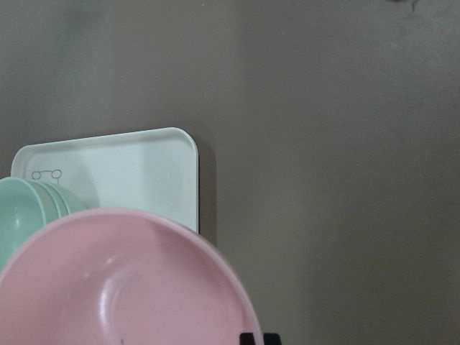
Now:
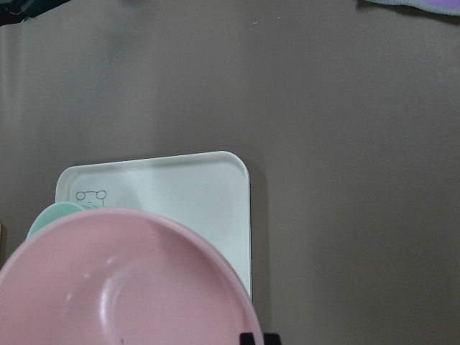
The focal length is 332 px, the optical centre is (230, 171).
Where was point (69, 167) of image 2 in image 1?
[24, 146]
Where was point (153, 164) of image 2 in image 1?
[106, 142]
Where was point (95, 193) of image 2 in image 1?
[51, 173]
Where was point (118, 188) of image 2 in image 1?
[73, 167]
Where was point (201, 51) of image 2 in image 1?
[155, 27]
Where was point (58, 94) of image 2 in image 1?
[16, 72]
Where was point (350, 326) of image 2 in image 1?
[289, 299]
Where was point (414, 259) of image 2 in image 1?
[350, 231]
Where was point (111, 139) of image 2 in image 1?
[67, 118]
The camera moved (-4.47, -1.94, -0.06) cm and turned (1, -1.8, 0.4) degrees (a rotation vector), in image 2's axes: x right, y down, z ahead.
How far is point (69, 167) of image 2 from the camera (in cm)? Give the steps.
Same point in image 1: (24, 146)
Lens distortion: small
Corrected for the turn = (24, 146) rotated by (-1, 1.8, -0.4) degrees = (38, 154)
Parallax in x = 38 - 69 = -31 px
Pixels from centre = 38 - 230 = -192 px
Depth = (focal length * move right - pixels from centre * move ahead) / parallax = (332 * (-4.47) - (-192) * (-0.06)) / (-31) = (-1484.04 - 11.52) / (-31) = -1495.56 / (-31) = 48.2 cm
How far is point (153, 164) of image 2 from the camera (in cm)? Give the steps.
Same point in image 1: (106, 142)
Lens distortion: small
Corrected for the turn = (106, 142) rotated by (-1, 1.8, -0.4) degrees = (118, 149)
Parallax in x = 118 - 153 = -35 px
Pixels from centre = 118 - 230 = -112 px
Depth = (focal length * move right - pixels from centre * move ahead) / parallax = (332 * (-4.47) - (-112) * (-0.06)) / (-35) = (-1484.04 - 6.72) / (-35) = -1490.76 / (-35) = 42.6 cm
